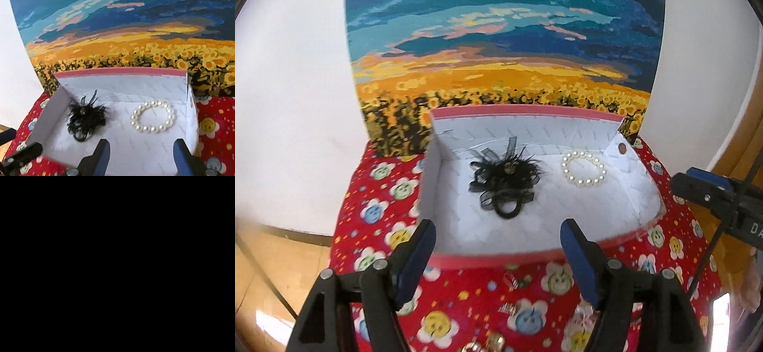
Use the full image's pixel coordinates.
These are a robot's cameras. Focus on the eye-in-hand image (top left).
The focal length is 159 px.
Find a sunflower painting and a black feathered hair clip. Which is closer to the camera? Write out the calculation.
Sunflower painting: at (135, 26), depth ≈ 24.4 cm
Black feathered hair clip: at (86, 116), depth ≈ 27.1 cm
Compare the depths: 24.4 < 27.1
Closer to the camera: sunflower painting
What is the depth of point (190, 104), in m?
0.242
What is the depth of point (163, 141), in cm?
24.7
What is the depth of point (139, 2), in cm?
21.5
